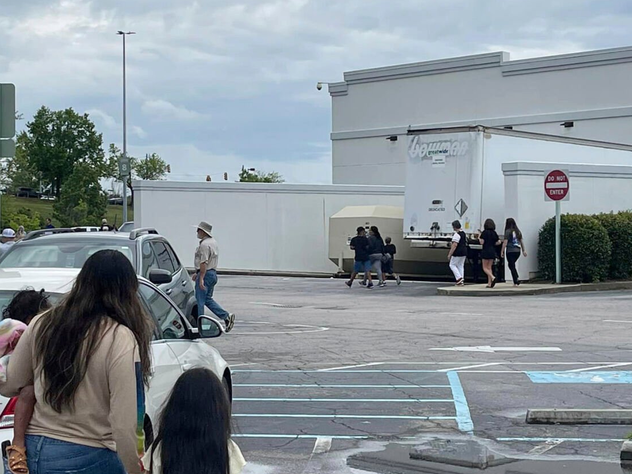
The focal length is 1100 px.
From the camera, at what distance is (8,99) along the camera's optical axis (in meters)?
10.8

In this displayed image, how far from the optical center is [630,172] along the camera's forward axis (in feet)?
105

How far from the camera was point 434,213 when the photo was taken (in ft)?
99.4

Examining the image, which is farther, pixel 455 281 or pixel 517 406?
pixel 455 281

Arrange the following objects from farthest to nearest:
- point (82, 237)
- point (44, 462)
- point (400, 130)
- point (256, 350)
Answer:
point (400, 130)
point (256, 350)
point (82, 237)
point (44, 462)

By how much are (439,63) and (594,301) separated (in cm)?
2967

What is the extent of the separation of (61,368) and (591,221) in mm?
26105

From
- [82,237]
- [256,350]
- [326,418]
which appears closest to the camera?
[326,418]

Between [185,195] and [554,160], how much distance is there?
14.4m

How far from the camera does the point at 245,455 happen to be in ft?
29.3

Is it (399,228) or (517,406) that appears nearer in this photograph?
(517,406)

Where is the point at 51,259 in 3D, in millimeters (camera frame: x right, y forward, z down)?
(-3275, 13404, 278)

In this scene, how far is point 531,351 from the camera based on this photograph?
52.1 feet

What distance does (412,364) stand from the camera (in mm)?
14536

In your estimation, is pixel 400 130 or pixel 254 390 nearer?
pixel 254 390

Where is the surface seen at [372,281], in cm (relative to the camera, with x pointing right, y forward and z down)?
(169, 3307, 133)

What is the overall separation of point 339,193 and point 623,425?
2885 cm

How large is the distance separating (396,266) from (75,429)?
32116 mm

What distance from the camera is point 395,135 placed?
53.2m

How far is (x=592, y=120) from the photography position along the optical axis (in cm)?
4959

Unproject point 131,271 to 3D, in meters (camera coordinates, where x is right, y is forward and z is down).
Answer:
(-0.77, 4.54, 0.14)

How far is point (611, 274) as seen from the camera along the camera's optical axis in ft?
98.8

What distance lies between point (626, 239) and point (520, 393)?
61.3ft
